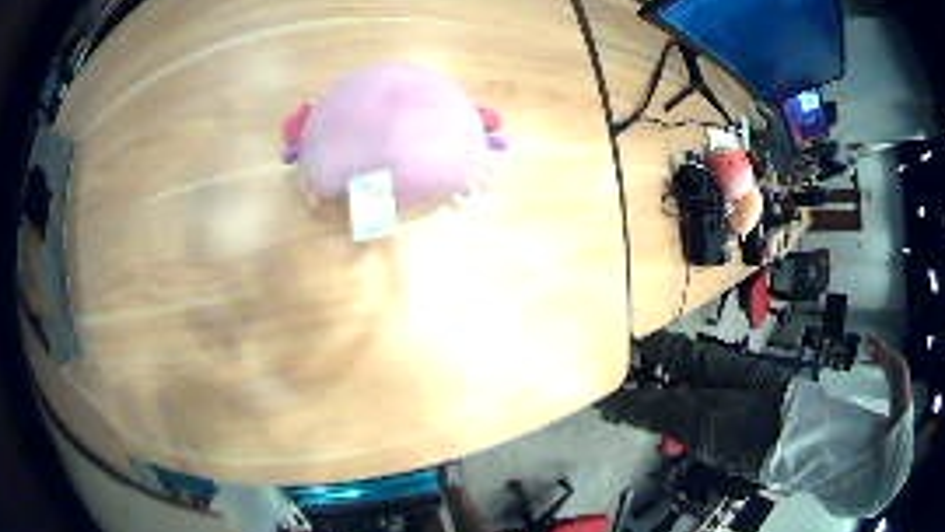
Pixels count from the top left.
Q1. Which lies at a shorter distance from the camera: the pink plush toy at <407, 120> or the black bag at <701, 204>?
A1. the pink plush toy

